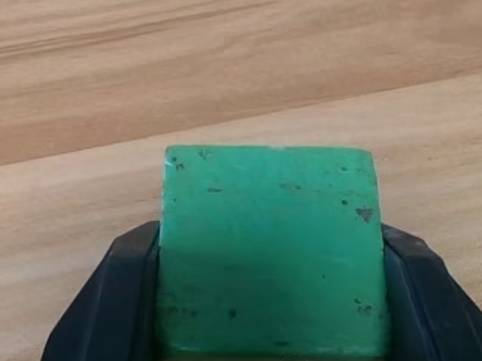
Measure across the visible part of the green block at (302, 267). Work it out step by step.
True span ≈ 3.8 cm
Endpoints: (158, 267), (384, 267)
Apparent span = 384 − 158 = 226 px
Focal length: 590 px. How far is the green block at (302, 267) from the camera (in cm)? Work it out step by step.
Distance = focal length × true span ÷ apparent span = 590 × 3.8 ÷ 226 = 9.9 cm
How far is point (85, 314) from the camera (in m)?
0.087
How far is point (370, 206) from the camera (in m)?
0.106
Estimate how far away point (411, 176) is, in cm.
16.5
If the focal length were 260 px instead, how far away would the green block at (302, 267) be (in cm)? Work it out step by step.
Distance = focal length × true span ÷ apparent span = 260 × 3.8 ÷ 226 = 4.4 cm
